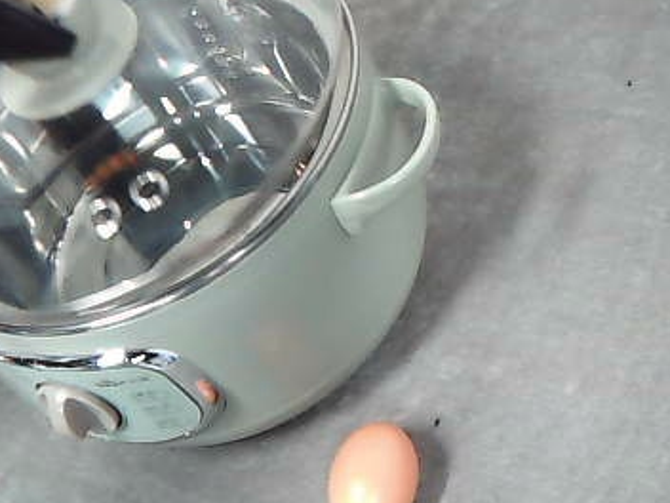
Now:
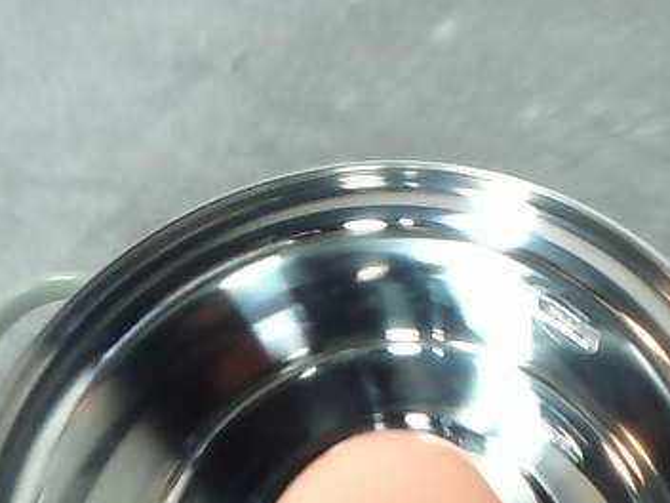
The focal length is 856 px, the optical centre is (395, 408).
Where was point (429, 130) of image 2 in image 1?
hidden
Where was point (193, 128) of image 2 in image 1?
hidden
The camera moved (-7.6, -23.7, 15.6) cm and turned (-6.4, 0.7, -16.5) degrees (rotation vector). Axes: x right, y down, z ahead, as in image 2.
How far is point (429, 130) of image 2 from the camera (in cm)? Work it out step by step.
Match in image 1: hidden, so can't triangulate
Depth by eye ≈ 44.3 cm
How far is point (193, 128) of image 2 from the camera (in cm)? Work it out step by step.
Match in image 1: hidden, so can't triangulate
Depth by eye ≈ 46.4 cm
